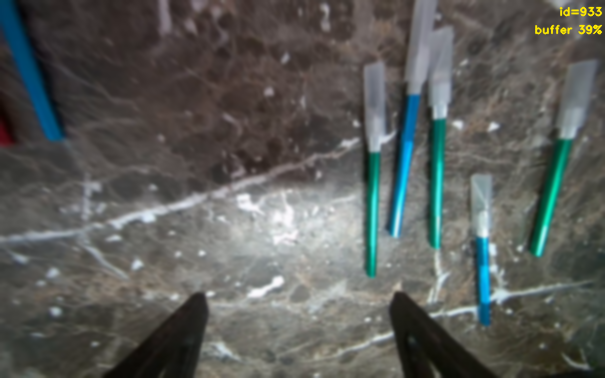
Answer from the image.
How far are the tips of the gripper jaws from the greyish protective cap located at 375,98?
roughly 115 mm

